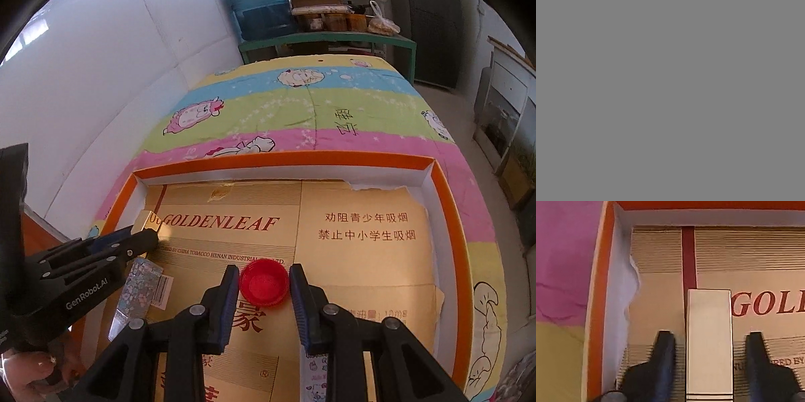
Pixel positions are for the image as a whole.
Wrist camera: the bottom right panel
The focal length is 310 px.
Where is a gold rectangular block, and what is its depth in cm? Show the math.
Position in the image: (709, 360)
Opposite edges: (685, 363), (733, 363)
Apparent size = 733 − 685 = 48 px
Actual size ≈ 1.8 cm
Distance = focal length × actual size ÷ apparent size = 310 × 1.8 ÷ 48 = 11.6 cm
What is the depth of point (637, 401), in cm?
8.1
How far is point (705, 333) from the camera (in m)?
0.117
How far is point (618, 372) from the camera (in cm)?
12.0
